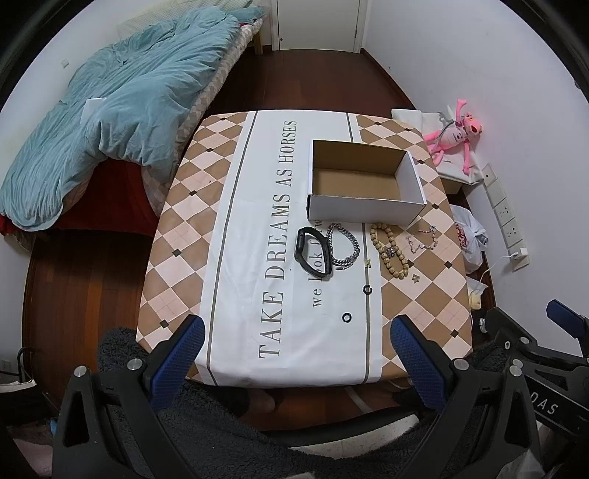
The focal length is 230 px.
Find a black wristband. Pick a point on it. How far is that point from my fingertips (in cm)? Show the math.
Where the fingertips would meet: pixel (295, 309), depth: about 13.1 cm
Black wristband: pixel (307, 230), depth: about 33.7 cm
Forward = object depth - fingertip depth = 33.7 - 13.1 = 20.6 cm
Right of the fingertips: about 1.8 cm
Down from the fingertips: about -6.5 cm
Distance = sqrt(forward^2 + right^2 + down^2) = sqrt(20.6^2 + 1.8^2 + (-6.5)^2) = 21.7 cm
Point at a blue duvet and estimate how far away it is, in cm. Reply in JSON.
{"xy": [144, 117], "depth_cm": 34.4}
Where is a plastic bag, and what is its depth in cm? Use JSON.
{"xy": [469, 228], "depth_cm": 66.9}
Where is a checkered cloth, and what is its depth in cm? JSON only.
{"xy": [434, 300], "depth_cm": 31.2}
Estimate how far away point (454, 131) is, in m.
0.692
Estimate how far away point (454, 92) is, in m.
0.689
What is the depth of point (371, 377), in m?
0.274
